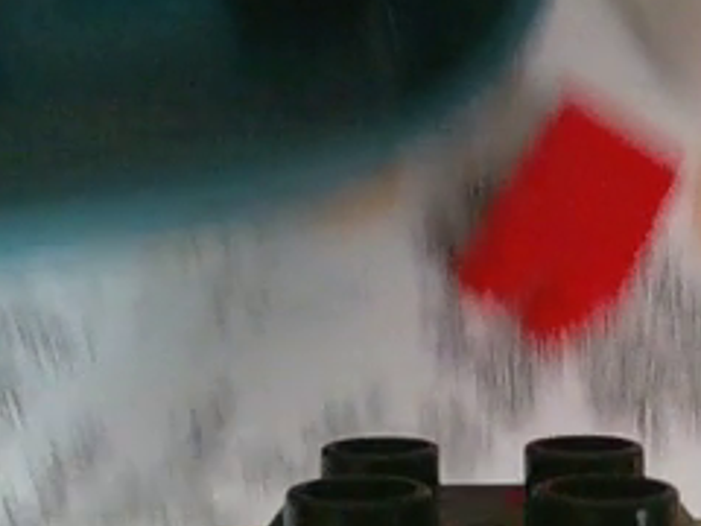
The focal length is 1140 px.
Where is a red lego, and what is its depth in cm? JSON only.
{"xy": [565, 232], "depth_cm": 22.9}
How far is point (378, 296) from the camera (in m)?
0.248
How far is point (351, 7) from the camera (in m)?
0.263
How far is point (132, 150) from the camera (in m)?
0.243
